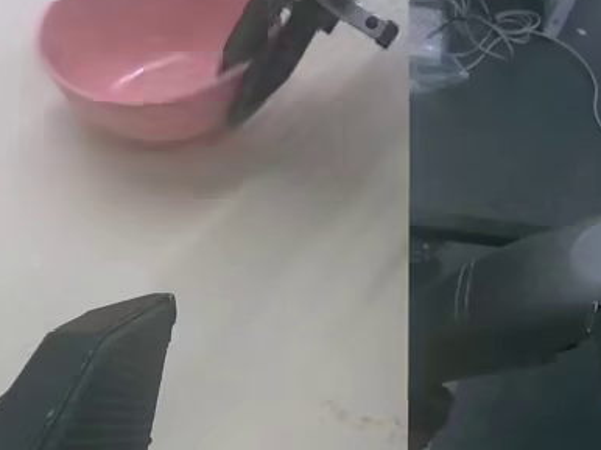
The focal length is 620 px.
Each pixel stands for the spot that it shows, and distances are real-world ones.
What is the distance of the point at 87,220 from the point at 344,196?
0.457 ft

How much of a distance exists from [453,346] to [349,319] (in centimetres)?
24.6

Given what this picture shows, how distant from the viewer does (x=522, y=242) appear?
0.485 meters

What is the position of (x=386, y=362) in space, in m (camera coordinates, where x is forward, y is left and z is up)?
(0.289, -0.041, -0.066)

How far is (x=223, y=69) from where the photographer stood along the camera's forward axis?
0.336 metres

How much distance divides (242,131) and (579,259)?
252mm

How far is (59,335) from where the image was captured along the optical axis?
0.078m

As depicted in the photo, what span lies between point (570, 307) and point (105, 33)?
1.160ft

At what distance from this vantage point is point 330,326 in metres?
0.304

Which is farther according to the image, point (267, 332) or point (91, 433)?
point (267, 332)

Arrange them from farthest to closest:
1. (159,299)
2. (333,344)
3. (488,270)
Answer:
(488,270) > (333,344) > (159,299)

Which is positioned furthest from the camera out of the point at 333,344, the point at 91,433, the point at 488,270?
the point at 488,270

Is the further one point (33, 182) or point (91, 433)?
point (33, 182)

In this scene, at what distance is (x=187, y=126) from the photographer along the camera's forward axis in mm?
330

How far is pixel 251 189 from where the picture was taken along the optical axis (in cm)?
35.4

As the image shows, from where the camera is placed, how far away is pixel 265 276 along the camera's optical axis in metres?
0.321

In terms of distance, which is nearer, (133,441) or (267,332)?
(133,441)

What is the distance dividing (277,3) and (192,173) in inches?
4.14

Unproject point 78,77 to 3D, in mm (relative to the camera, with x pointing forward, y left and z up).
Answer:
(357, 123, 82)

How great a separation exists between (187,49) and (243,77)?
82 mm

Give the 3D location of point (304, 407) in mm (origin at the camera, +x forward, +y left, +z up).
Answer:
(281, -2, -85)

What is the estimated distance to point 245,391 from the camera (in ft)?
0.933

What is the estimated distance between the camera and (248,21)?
1.035 feet
